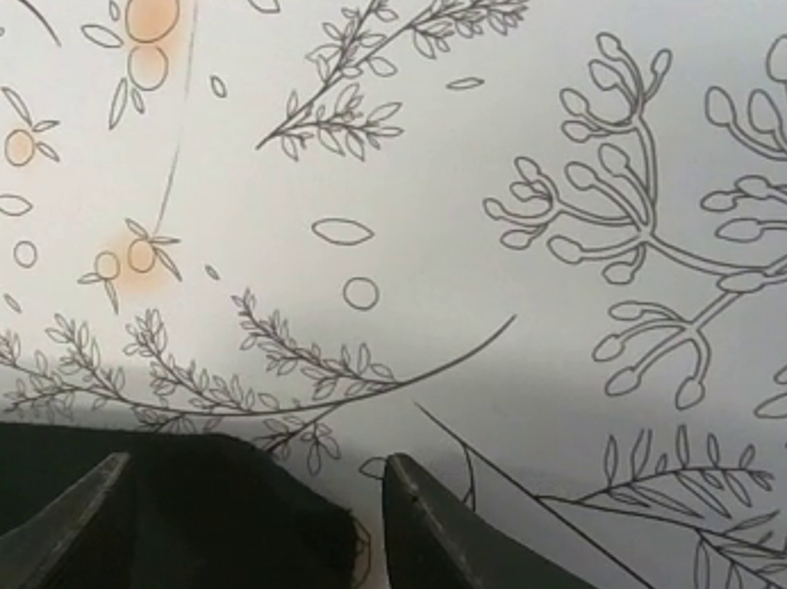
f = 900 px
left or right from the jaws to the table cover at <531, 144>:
Right.
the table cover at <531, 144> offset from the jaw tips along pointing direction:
3.3 centimeters.
